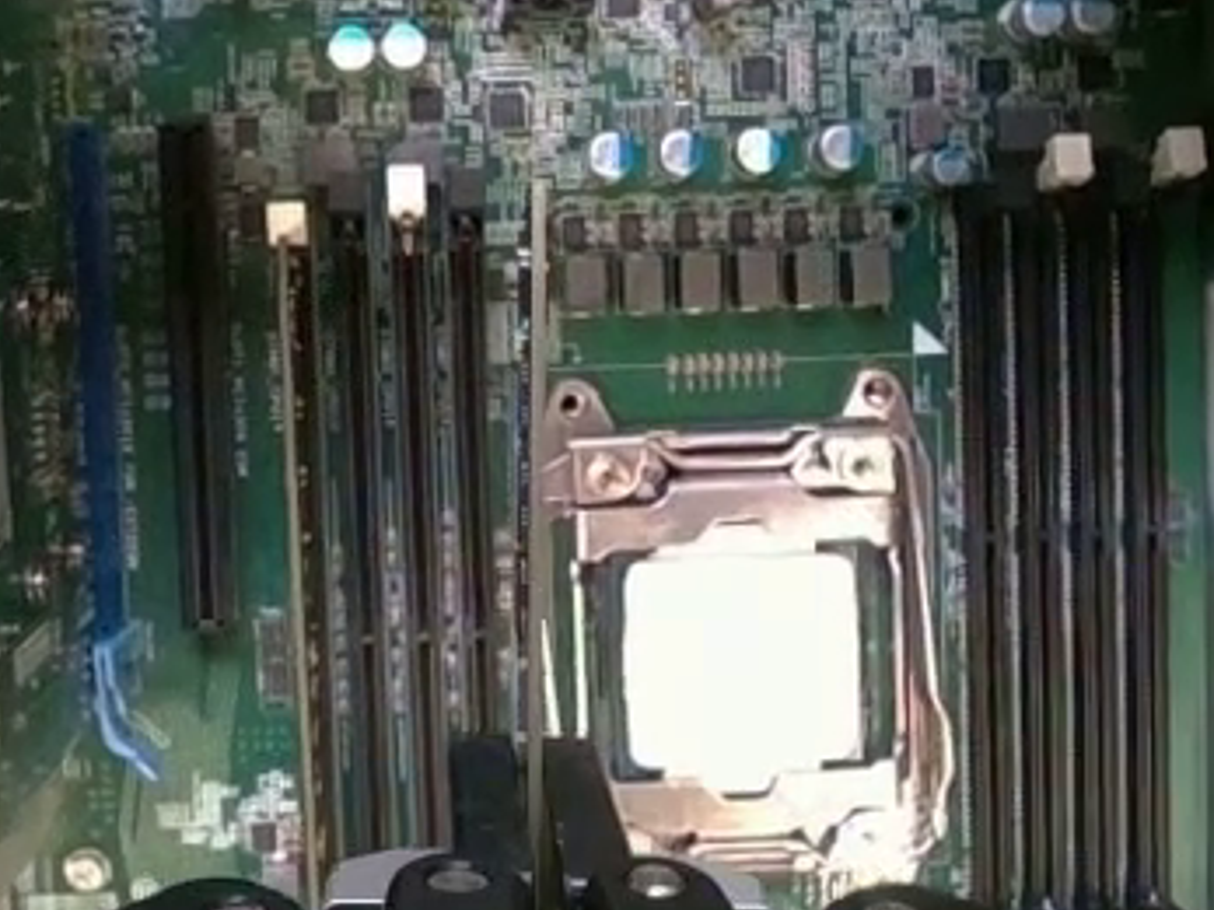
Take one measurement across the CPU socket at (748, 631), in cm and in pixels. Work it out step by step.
Physical size ≈ 6.8 cm
Edge pixels: (567, 639), (934, 623)
Size in pixels = √((934 - 567)² + (639 - 623)²) = 367 px
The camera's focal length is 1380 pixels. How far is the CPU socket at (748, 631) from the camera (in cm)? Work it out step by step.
Distance from the camera = focal length · physical size / size in pixels = 1380 · 6.8 / 367 = 25.6 cm
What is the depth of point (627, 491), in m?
0.249
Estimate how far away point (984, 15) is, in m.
0.253
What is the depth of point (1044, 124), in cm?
24.9
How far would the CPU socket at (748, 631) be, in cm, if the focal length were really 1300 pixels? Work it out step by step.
Distance from the camera = focal length · physical size / size in pixels = 1300 · 6.8 / 367 = 24.1 cm
